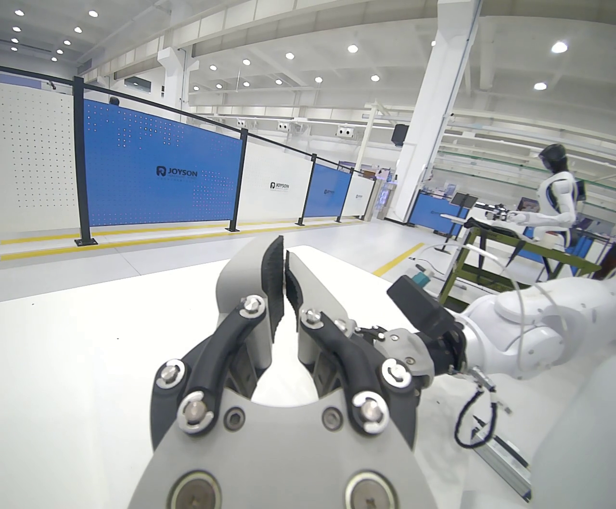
1. Tell me the distance between the camera and point (71, 101). A rough figure will do.
137 centimeters or so.
2. I need to know which of point (197, 165) and point (318, 223) is farther from the camera.
Point (318, 223) is deeper.
3. Depth to point (228, 228), please. A rough figure will do.
Approximately 282 centimeters.
4. Depth comparison between point (92, 430) and point (434, 432): which is farther?
The farther one is point (434, 432).
5. Need depth of point (455, 485) from the camera. A rough figure will do.
Approximately 23 centimeters.
